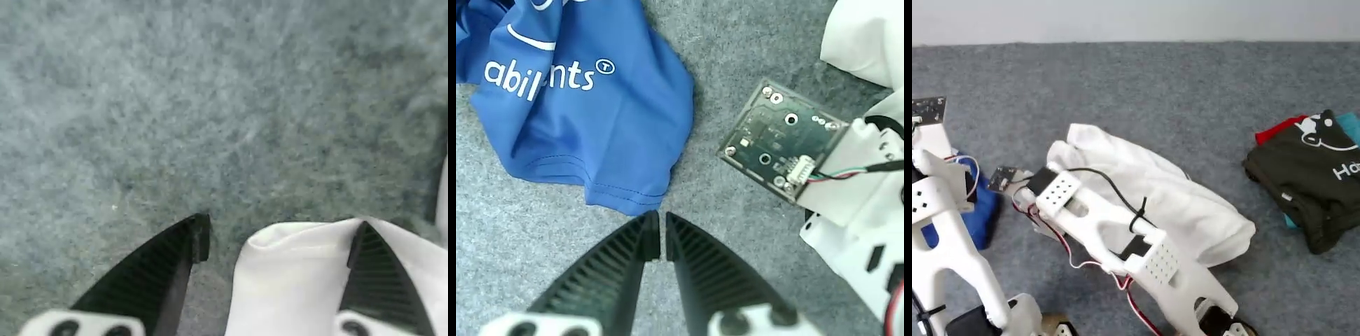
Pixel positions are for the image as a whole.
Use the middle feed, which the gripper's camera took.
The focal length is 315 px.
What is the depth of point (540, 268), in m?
0.262
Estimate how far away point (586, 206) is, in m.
0.249
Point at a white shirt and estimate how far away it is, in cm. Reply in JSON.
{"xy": [869, 34], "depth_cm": 18.4}
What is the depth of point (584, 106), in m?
0.196
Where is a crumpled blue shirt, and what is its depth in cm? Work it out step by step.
Pixel: (590, 105)
Edges: (474, 108), (692, 108)
Apparent size = 692 - 474 = 218 px
True size: about 13.8 cm
Depth = focal length * true size / apparent size = 315 * 13.8 / 218 = 19.9 cm
